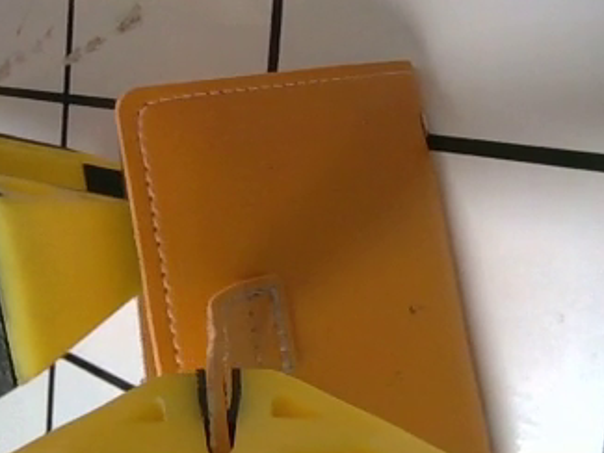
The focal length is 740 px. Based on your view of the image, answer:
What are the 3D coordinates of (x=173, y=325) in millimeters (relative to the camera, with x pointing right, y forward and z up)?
(-24, 135, -18)

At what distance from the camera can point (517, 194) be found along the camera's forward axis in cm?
17.5

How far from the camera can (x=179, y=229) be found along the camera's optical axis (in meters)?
0.138

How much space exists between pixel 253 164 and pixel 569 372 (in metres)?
0.085

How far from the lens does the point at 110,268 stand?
0.469 feet

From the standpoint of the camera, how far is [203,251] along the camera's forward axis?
0.140m

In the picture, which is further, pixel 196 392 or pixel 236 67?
pixel 236 67

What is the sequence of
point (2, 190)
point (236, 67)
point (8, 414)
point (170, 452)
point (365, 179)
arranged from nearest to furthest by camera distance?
1. point (170, 452)
2. point (2, 190)
3. point (365, 179)
4. point (236, 67)
5. point (8, 414)

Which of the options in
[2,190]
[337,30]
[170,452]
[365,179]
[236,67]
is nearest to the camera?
[170,452]

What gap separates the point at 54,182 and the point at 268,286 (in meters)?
0.070

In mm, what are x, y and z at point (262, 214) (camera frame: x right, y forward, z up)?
(-8, 149, 3)

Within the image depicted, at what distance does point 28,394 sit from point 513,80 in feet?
0.764

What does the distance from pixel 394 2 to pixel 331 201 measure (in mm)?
61

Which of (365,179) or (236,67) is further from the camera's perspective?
(236,67)

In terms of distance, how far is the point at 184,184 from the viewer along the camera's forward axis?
5.48 inches

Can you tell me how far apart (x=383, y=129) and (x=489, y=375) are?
0.064 m

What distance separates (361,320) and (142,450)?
0.303ft

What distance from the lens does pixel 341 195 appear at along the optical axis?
162 mm

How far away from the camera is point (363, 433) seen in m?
0.077

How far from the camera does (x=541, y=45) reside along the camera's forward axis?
167 mm

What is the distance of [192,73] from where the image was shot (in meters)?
0.231

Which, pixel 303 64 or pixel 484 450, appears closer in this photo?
pixel 484 450

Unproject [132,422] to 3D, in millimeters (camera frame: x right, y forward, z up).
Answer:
(-18, 78, -21)
